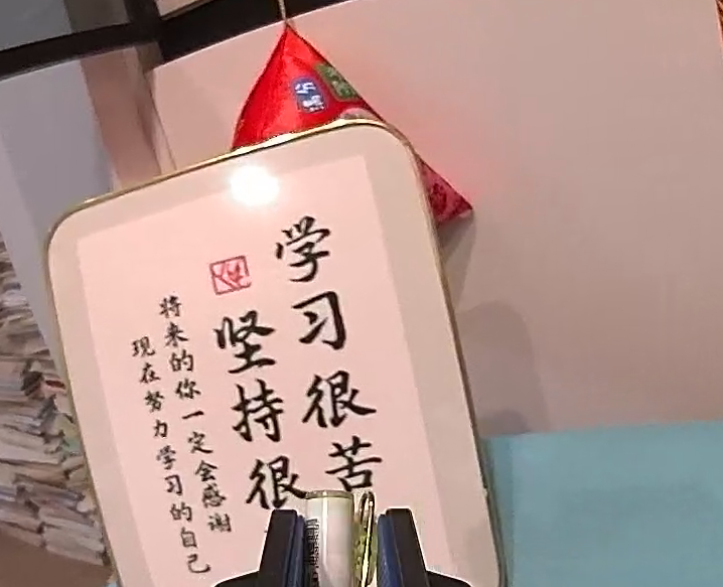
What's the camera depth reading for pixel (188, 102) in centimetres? 57.3 centimetres
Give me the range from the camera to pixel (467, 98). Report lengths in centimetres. 48.4 centimetres
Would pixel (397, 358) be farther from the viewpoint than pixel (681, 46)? no
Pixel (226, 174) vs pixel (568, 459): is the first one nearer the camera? yes
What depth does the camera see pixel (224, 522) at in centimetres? 27.6 centimetres
